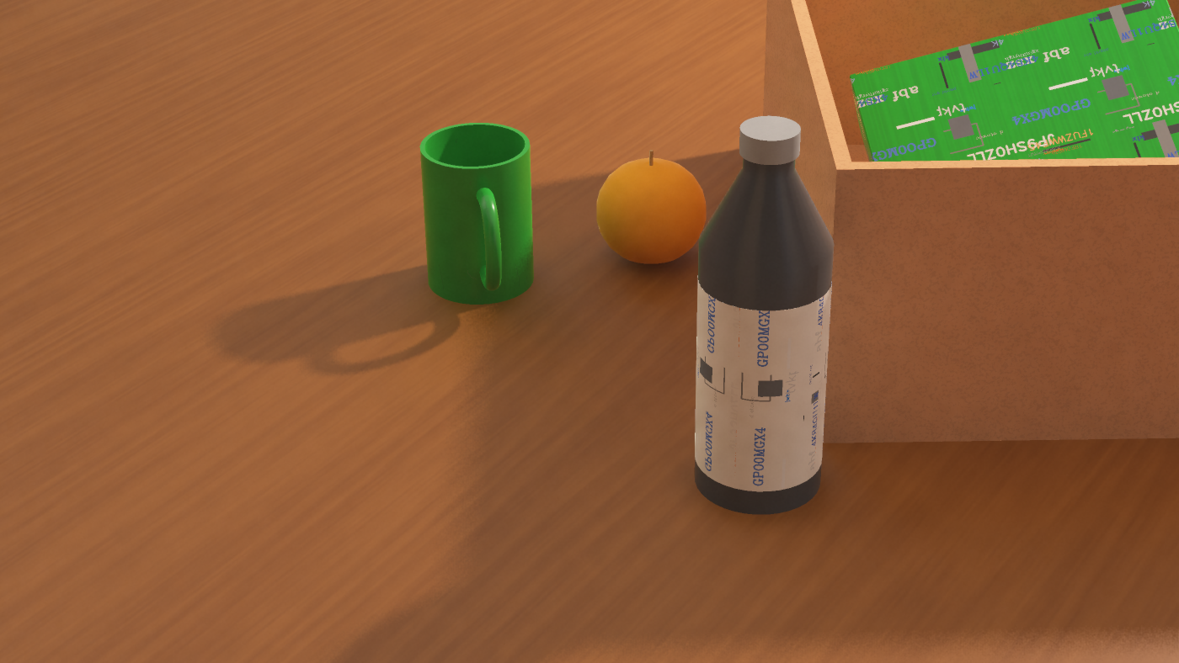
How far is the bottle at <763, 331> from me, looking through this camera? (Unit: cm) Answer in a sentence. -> Along the camera's viewing axis, the bottle at <763, 331> is 98.7 centimetres out.
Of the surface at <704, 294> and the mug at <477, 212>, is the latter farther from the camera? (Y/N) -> Y
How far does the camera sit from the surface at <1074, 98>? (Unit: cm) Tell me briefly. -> The surface at <1074, 98> is at a depth of 119.7 centimetres.
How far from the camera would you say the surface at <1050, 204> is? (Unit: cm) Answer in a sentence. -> In camera coordinates, the surface at <1050, 204> has a depth of 102.8 centimetres.
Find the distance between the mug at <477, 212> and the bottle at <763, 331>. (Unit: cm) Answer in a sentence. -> The distance from the mug at <477, 212> to the bottle at <763, 331> is 28.4 centimetres.
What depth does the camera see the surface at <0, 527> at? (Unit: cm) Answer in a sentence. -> The surface at <0, 527> lies at roughly 104.2 centimetres from the camera.
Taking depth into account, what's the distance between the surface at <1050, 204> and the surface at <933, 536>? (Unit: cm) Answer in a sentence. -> The vector from the surface at <1050, 204> to the surface at <933, 536> has a length of 18.5 centimetres.
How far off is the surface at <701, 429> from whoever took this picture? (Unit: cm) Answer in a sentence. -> From where the picture was taken, the surface at <701, 429> is about 104.3 centimetres away.
